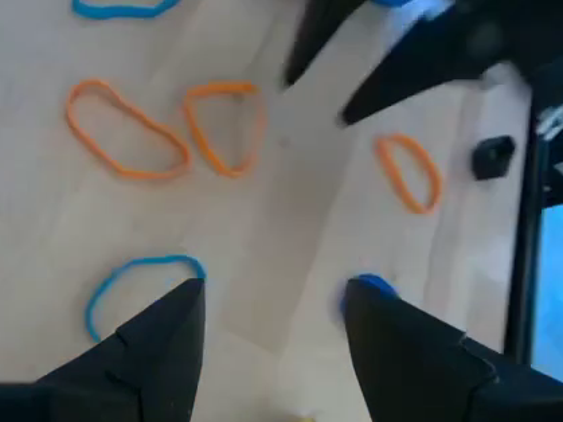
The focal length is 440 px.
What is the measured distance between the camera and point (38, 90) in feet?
0.695

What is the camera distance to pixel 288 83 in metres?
0.241

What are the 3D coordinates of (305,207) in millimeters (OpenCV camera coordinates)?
(15, -2, 286)

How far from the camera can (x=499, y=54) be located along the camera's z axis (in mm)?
219

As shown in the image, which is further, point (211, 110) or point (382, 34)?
point (382, 34)

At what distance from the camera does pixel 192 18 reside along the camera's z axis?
10.97 inches

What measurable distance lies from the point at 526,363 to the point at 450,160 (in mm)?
173

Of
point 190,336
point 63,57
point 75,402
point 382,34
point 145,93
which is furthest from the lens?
point 382,34

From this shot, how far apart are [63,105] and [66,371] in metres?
0.196

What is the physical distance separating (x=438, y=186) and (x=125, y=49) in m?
0.256

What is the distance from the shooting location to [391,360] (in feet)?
0.270

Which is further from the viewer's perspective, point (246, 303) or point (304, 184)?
point (304, 184)

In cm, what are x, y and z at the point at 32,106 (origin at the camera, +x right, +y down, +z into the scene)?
(-12.6, -5.3, 20.8)

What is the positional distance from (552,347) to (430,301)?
6.228 ft

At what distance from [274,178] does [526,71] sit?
14.1cm

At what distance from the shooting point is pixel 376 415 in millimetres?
89

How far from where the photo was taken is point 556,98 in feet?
0.776

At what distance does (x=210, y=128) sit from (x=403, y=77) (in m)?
0.112

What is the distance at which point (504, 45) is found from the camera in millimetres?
215

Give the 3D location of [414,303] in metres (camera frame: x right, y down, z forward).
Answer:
(0.093, 0.065, 0.317)

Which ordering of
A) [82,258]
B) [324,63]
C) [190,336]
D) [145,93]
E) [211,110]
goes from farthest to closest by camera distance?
[324,63] → [211,110] → [145,93] → [82,258] → [190,336]

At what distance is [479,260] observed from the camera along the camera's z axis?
37.2 cm

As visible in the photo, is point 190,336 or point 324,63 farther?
point 324,63
